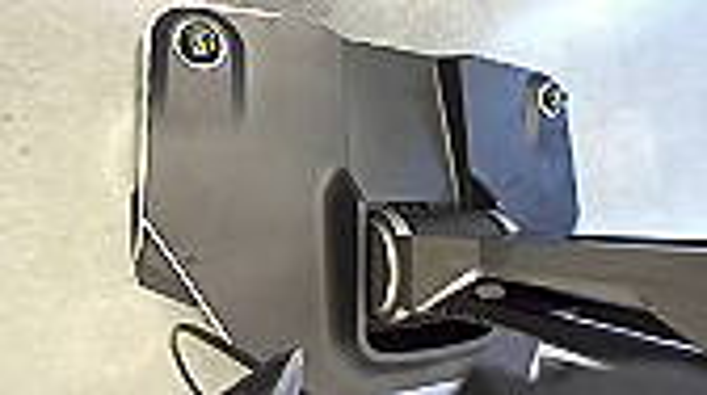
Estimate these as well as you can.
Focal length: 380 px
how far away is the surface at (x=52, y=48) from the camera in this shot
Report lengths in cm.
61.4 cm.
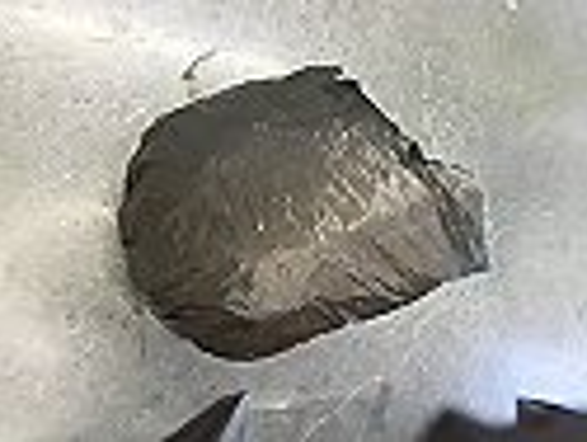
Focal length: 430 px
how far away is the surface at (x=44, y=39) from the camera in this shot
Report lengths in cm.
50.6 cm.
